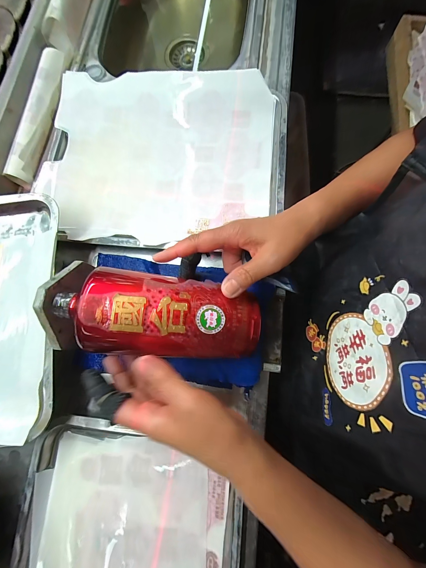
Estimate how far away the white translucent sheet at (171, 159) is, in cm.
37.7
